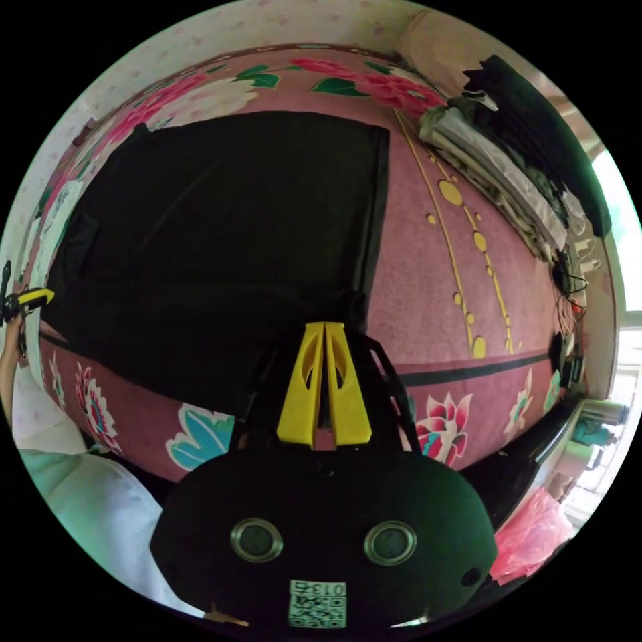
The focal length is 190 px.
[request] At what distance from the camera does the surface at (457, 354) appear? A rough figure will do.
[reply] ~22 centimetres
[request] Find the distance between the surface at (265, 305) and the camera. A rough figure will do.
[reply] ~20 centimetres
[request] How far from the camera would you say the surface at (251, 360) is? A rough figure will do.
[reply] ~19 centimetres
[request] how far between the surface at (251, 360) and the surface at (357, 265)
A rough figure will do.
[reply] ~16 centimetres
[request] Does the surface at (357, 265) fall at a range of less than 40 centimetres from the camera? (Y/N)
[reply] Y
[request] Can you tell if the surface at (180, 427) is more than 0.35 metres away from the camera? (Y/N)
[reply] N
